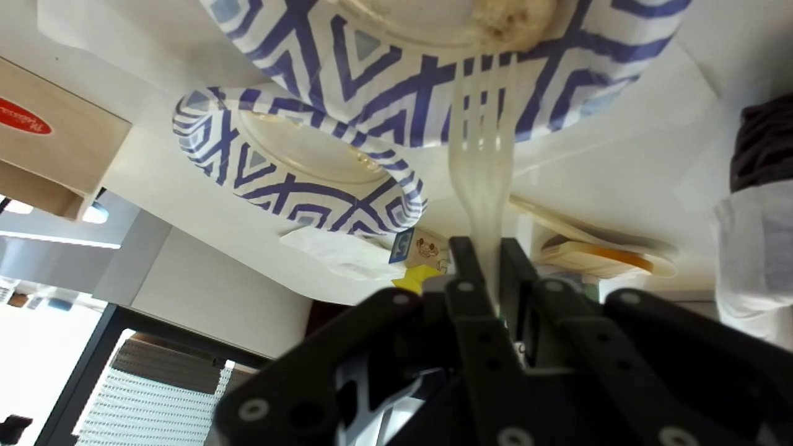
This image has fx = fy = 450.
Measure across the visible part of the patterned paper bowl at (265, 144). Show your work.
Real span ~ 14.4 cm
Edge pixels: (182, 99), (411, 225)
Span in pixels = sqrt((411 - 182)**2 + (225 - 99)**2) = 261 px
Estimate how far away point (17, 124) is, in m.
0.298
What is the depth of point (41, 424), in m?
0.875
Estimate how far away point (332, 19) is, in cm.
18.5
